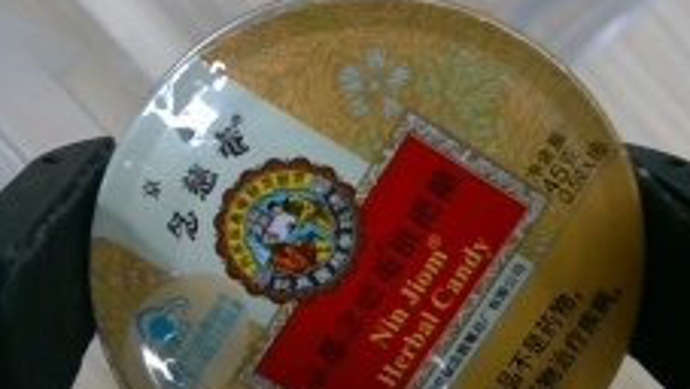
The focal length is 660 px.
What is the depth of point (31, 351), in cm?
6.7
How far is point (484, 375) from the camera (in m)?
0.072
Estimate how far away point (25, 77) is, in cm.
24.1
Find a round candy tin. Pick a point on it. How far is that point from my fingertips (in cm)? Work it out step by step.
Where the fingertips would meet: at (349, 177), depth ~ 11.2 cm
Round candy tin: at (366, 247), depth ~ 7.0 cm
Ahead = object depth - fingertip depth = 7.0 - 11.2 = -4.2 cm
Right of the fingertips ~ -0.2 cm
Down from the fingertips ~ 0.5 cm
Straight-line distance = sqrt(ahead**2 + right**2 + down**2) = sqrt((-4.2)**2 + (-0.2)**2 + 0.5**2) = 4.2 cm
